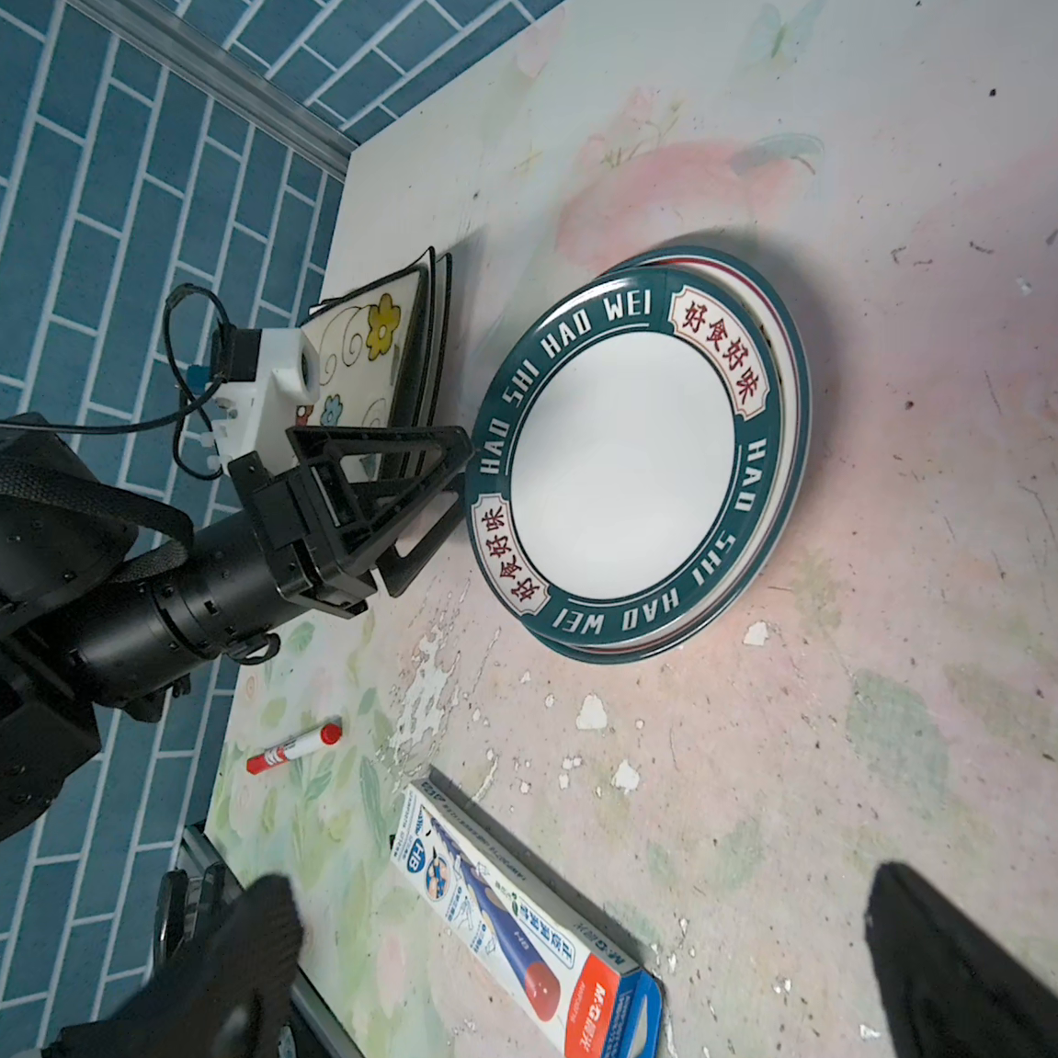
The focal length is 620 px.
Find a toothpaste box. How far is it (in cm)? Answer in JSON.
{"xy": [579, 985], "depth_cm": 28.8}
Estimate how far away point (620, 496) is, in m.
0.334
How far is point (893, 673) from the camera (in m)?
0.236
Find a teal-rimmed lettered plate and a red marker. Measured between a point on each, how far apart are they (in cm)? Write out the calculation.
Teal-rimmed lettered plate: at (628, 437), depth ≈ 33.4 cm
Red marker: at (322, 736), depth ≈ 49.4 cm
Difference across the image ≈ 30.2 cm
Depth difference = 49.4 − 33.4 = 16.0 cm
Distance = √(difference across the image² + depth difference²) = √(30.2² + 16.0²) = 34.2 cm
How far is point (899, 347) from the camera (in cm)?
25.5
